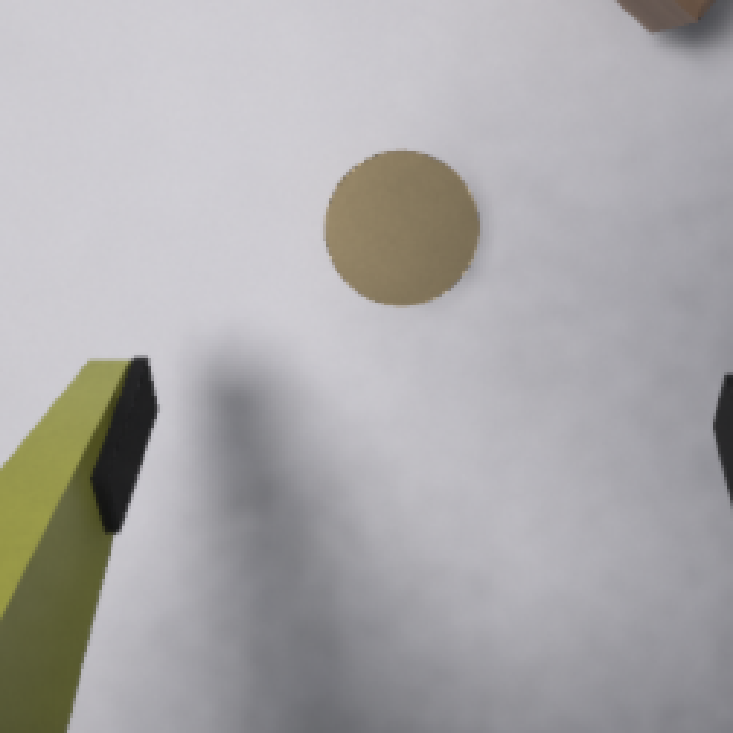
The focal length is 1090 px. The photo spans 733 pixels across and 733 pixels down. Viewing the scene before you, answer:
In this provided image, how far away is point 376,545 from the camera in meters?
0.16

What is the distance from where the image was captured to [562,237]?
0.15m

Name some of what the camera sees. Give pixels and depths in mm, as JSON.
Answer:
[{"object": "coin", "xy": [402, 228], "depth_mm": 144}]

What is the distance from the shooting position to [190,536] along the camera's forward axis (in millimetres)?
153

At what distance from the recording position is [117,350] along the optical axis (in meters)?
0.15

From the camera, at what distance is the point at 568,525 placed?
0.16 metres

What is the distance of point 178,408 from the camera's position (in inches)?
5.86
